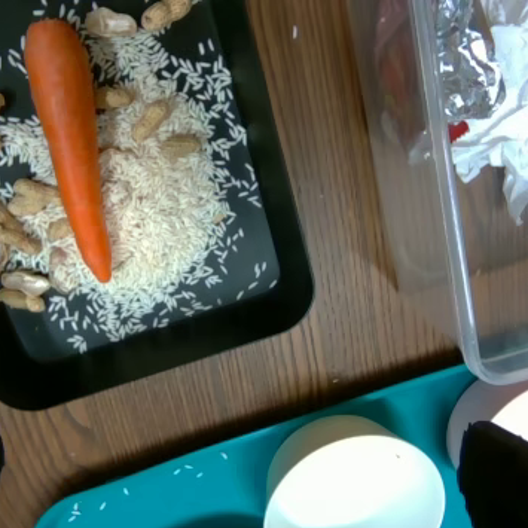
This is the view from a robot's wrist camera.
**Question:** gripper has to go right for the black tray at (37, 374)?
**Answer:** no

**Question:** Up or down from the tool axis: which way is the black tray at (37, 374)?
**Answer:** Move the gripper down.

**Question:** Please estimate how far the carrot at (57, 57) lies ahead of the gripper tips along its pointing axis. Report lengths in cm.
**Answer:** Around 17.7 centimeters to go.

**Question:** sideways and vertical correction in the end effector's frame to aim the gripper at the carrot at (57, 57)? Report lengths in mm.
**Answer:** You'd move 83 millimeters left and 62 millimeters up.

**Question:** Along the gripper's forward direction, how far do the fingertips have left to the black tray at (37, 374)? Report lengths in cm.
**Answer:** Close to 16.2 centimeters.

